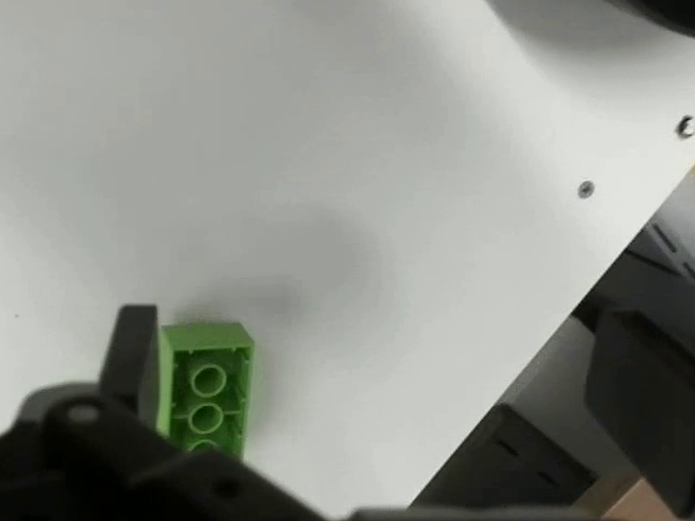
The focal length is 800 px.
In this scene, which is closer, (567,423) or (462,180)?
(462,180)

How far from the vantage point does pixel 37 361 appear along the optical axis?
0.915 ft

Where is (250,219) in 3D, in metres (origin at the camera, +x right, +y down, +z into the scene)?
(-0.036, -0.015, 0.297)

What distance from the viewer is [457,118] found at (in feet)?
1.048

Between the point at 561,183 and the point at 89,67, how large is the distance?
198mm

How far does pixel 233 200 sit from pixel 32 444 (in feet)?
0.627

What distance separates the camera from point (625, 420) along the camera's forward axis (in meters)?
0.155

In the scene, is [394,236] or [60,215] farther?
[394,236]

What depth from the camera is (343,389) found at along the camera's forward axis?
0.340 m

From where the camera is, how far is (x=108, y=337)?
0.943ft

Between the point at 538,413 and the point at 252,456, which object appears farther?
the point at 538,413

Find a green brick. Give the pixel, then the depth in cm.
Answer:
(210, 391), 29.3 cm

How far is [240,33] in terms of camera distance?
0.275 m

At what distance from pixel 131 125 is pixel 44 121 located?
0.096 ft

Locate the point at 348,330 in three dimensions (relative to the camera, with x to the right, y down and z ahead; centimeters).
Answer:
(0.0, 2.9, 33.1)

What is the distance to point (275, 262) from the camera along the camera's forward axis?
1.009 ft

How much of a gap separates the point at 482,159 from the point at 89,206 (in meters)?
0.156

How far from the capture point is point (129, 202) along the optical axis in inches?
10.85
